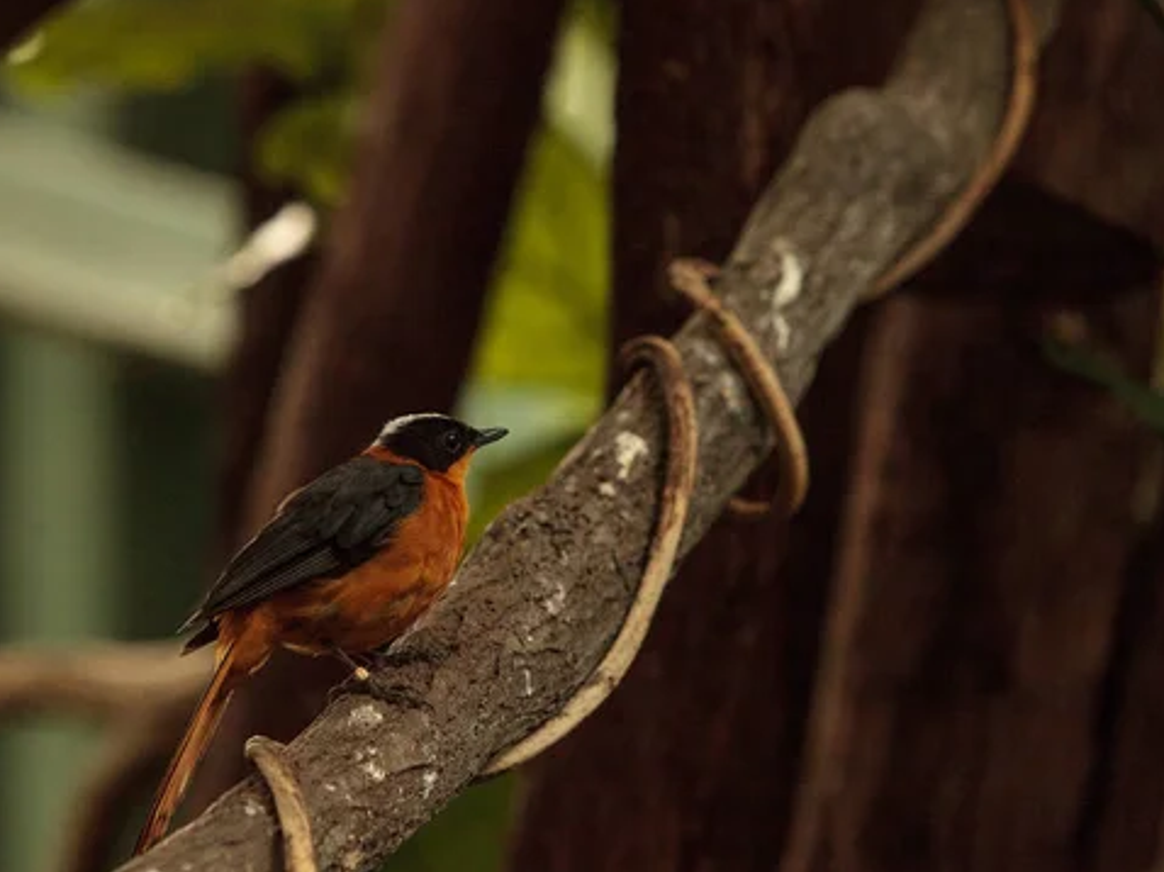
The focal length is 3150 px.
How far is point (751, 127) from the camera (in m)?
1.481
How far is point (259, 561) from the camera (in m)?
0.998
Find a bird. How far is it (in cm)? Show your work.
Position in the image: (334, 573)
Opposite edges: (135, 851), (471, 427)
Size in the image = √((471 - 135)² + (851 - 427)²) = 541 px
True size ≈ 17.7 cm
Distance from the camera = focal length × true size / size in the image = 3150 × 17.7 / 541 = 103.1 cm
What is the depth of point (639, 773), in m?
1.488
